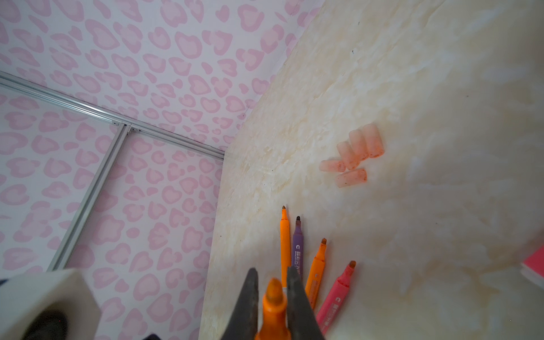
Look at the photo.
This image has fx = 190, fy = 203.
Tell me which is closer to the gripper: the purple pen located at (297, 247) or the pink-red pen located at (339, 294).
pink-red pen

Exercise: find the lateral displacement from the fingertips to the pen caps located at (351, 156). Use cm. Number only. Use signs: + is right.
10.3

How far apart sideways are the gripper tips and the held orange pen located at (273, 300), and in what direction, in cm? Number only. Use signs: + is right.
0.2

